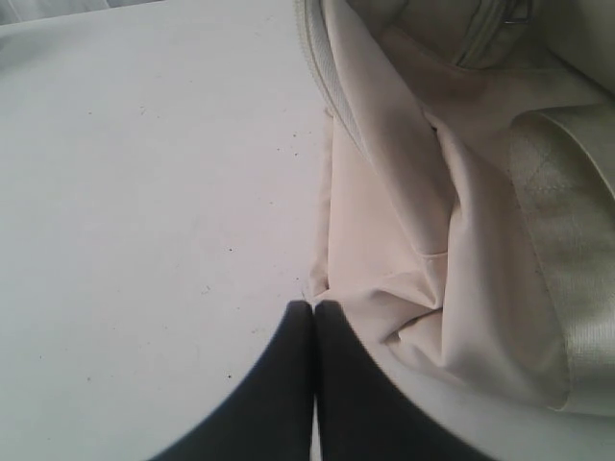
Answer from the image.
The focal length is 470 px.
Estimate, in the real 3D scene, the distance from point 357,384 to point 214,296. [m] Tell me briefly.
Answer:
Point 357,384 and point 214,296 are 0.221 m apart.
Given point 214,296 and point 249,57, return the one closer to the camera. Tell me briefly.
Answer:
Looking at point 214,296 and point 249,57, what sits nearer the lens is point 214,296.
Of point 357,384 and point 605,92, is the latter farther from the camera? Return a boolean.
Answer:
true
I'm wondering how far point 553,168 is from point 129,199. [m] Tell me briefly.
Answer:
The estimated distance from point 553,168 to point 129,199 is 0.297 m.
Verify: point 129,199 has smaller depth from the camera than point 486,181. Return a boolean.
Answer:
false
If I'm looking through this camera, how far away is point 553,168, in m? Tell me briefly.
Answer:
The distance between the lens and point 553,168 is 0.210 m.
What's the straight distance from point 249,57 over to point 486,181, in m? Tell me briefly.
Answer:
The 3D distance between point 249,57 and point 486,181 comes to 0.371 m.
